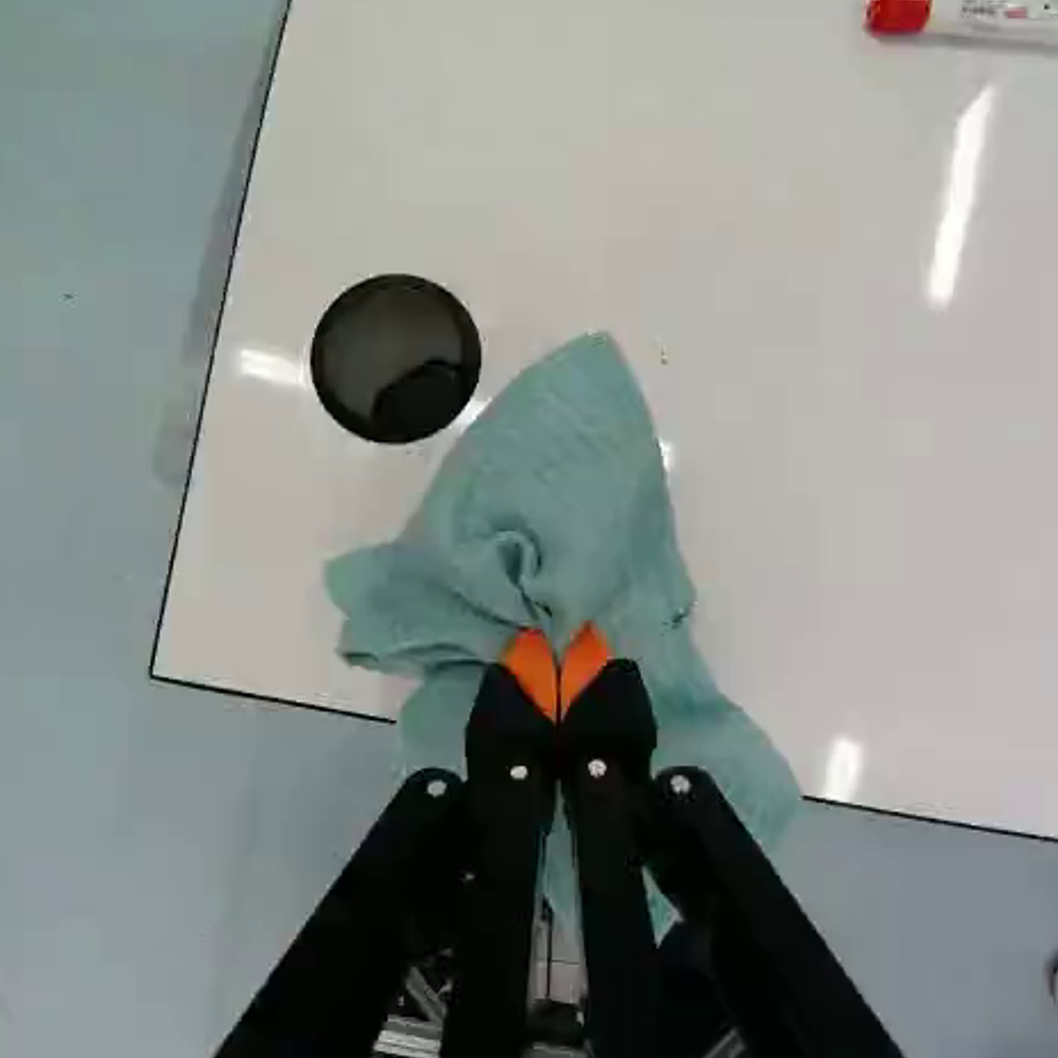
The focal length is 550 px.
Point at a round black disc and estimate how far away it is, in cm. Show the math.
Location: (393, 359)
Endpoints: (395, 274), (395, 443)
Size in the image = 443 - 274 = 169 px
Actual size ≈ 9.0 cm
Depth = focal length × actual size / size in the image = 550 × 9.0 / 169 = 29.3 cm
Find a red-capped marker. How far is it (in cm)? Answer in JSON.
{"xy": [977, 17], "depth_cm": 27.4}
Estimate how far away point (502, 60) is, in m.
0.29
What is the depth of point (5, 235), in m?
1.10
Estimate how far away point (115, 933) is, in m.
1.04
